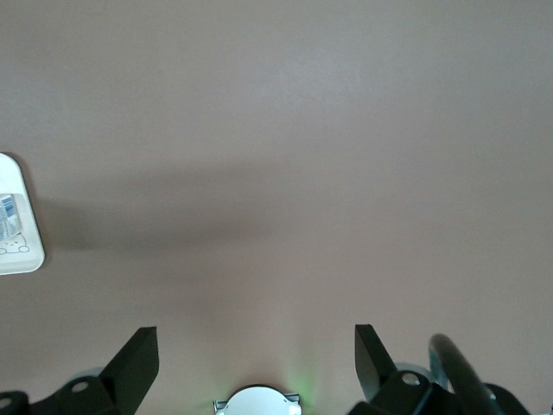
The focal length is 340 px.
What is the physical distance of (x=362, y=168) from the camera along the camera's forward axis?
1.954ft

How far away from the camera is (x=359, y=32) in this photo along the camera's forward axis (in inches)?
21.08

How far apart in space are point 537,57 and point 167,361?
888 mm

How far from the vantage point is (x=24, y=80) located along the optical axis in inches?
21.13

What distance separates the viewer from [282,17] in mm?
526

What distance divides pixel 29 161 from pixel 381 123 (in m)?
0.610

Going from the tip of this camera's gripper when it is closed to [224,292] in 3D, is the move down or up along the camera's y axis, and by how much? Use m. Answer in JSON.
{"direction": "down", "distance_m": 0.103}

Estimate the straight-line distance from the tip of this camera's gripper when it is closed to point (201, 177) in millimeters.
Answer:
458

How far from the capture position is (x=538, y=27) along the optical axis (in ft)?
1.783

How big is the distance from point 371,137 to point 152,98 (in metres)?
0.377

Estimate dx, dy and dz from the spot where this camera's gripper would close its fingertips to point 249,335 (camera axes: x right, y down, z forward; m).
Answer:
(-0.049, 0.197, 0.516)

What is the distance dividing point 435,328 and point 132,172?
2.205ft

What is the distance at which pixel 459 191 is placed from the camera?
0.614 m

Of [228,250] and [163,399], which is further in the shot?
[163,399]

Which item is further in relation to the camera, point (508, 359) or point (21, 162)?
point (508, 359)

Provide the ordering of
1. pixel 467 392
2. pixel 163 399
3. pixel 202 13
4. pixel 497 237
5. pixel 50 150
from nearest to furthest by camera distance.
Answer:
pixel 467 392 < pixel 202 13 < pixel 50 150 < pixel 497 237 < pixel 163 399

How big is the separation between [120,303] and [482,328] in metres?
0.743

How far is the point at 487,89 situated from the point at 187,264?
617 millimetres

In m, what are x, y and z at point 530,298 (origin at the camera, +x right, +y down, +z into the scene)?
(0.519, 0.185, 0.682)

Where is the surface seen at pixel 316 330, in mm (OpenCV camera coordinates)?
(78, 249, 683)

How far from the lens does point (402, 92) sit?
22.16 inches

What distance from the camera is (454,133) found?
0.585 metres

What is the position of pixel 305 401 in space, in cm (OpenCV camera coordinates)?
(5.9, 42.5, 73.2)

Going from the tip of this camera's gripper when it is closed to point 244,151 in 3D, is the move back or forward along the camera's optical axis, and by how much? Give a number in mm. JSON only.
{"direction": "forward", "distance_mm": 417}

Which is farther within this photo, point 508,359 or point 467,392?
point 508,359

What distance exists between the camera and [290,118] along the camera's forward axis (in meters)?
0.568

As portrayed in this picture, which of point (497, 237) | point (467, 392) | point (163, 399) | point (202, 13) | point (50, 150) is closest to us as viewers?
point (467, 392)
